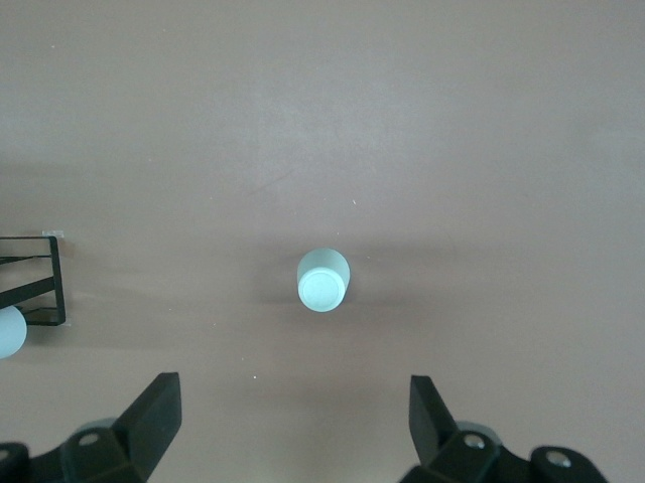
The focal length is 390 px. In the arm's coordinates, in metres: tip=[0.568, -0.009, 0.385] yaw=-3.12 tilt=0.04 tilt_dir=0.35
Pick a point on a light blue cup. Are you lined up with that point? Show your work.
Light blue cup: at (324, 269)
Going straight down, the gripper lands at: (323, 253)
Offset right in the image ≈ 0.002 m
Offset up in the image ≈ -0.011 m
Image right, in the arm's axes = (cos(yaw), sin(yaw)) = (cos(-3.12), sin(-3.12)) = (-1.000, -0.022)
Image up, in the arm's axes = (-sin(yaw), cos(yaw)) = (0.022, -1.000)
Move = offset right · image right + offset up · image up = 0.002 · (-1.000, -0.022) + (-0.011) · (0.022, -1.000) = (-0.002, 0.011) m
Goal = tip + move = (0.568, -0.009) + (-0.002, 0.011) = (0.566, 0.002) m
Length of the move = √((-0.002)² + 0.011²) = 0.011 m
Lined up (within 0.02 m)? 0.011 < 0.02, so yes
